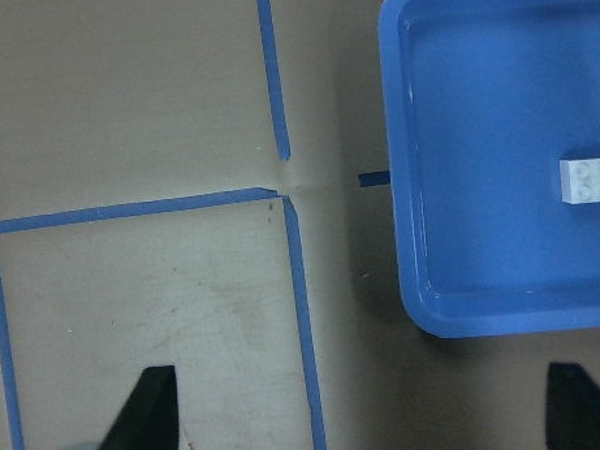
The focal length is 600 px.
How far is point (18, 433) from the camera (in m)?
0.478
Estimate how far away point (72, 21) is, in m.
0.470
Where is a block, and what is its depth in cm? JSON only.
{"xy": [588, 184], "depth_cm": 44.4}
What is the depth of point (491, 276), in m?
0.467
